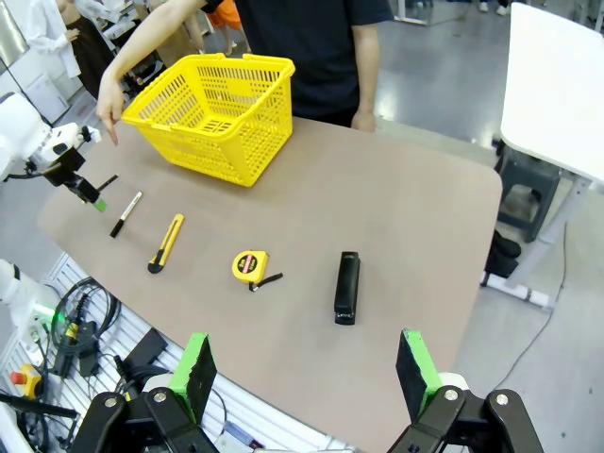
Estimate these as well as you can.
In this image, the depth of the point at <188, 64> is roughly 30.5 in.
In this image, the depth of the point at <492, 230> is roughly 22.7 in.
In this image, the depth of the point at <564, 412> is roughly 40.5 in.
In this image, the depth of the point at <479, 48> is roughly 96.0 in.
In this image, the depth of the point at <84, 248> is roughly 29.6 in.
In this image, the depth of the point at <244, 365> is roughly 21.1 in.
